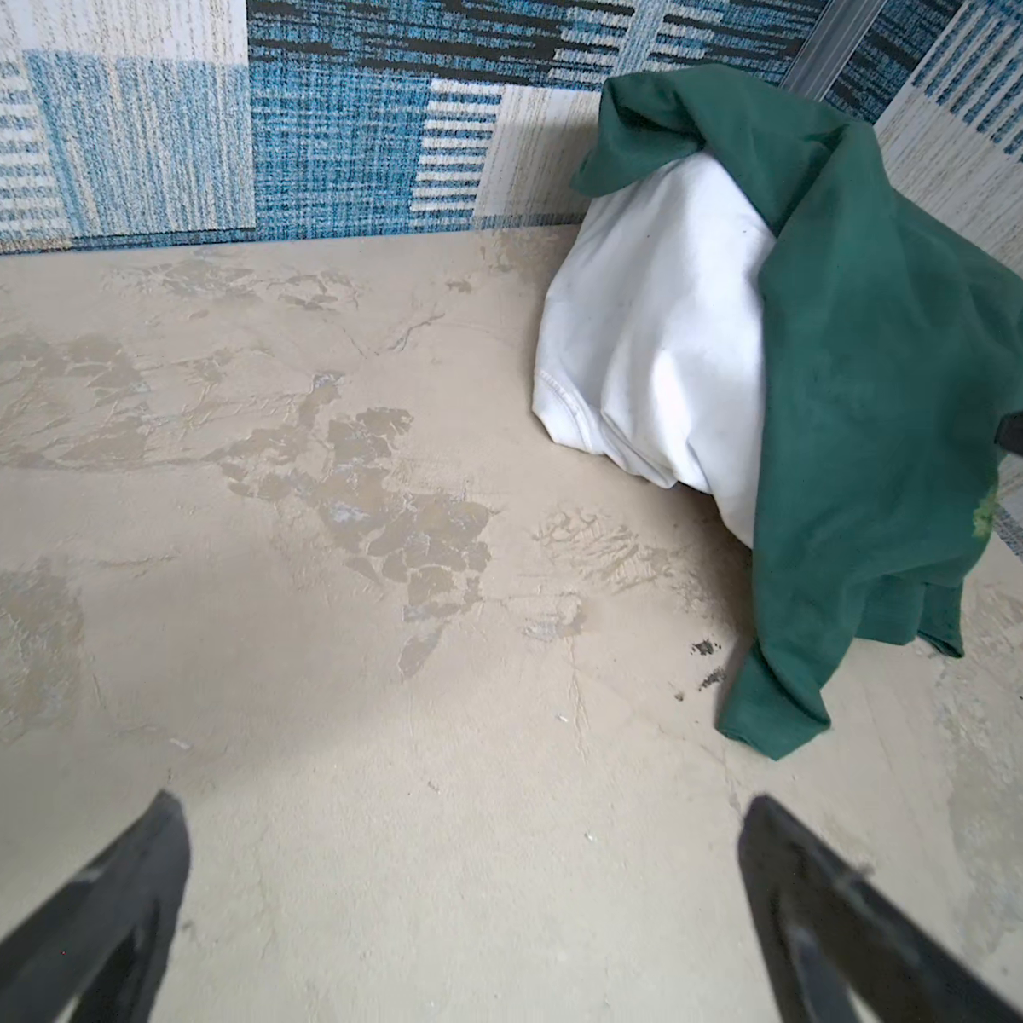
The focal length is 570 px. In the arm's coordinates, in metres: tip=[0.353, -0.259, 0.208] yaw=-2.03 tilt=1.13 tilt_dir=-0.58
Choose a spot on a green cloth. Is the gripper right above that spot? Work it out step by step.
Green cloth: at (896, 317)
Going straight down, the gripper lands at: (343, 908)
Error right in the picture ≈ 0.276 m
Error up in the picture ≈ 0.263 m
Picture right, in the arm's axes = (cos(yaw), sin(yaw)) = (cos(-2.03), sin(-2.03)) = (-0.443, -0.896)
Picture up, in the arm's axes = (-sin(yaw), cos(yaw)) = (0.896, -0.443)
Move = error right · picture right + error up · picture up = 0.276 · (-0.443, -0.896) + 0.263 · (0.896, -0.443) = (0.113, -0.364) m
Target = tip + move = (0.353, -0.259) + (0.113, -0.364) = (0.466, -0.623) m
Length of the move = √(0.113² + (-0.364)²) = 0.381 m
Lined up (within 0.02 m)? 0.381 ≥ 0.02, so no
